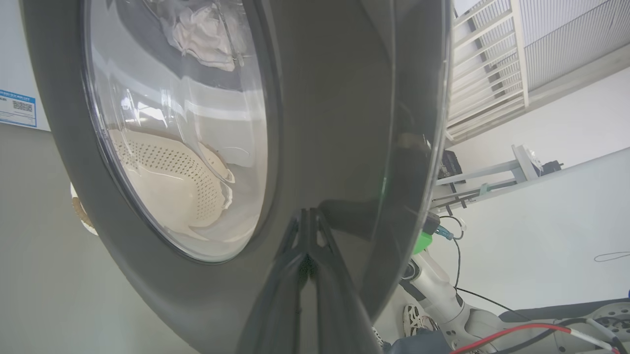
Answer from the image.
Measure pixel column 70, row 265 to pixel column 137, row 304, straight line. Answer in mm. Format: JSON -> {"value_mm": 143}
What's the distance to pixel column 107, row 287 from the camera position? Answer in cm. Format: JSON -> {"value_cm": 45.0}
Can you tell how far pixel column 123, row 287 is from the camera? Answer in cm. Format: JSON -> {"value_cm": 47.1}
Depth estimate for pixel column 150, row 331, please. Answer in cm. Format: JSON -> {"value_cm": 46.6}
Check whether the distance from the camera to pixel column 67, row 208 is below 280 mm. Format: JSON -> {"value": false}
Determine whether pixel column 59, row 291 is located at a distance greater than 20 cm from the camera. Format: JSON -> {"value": true}
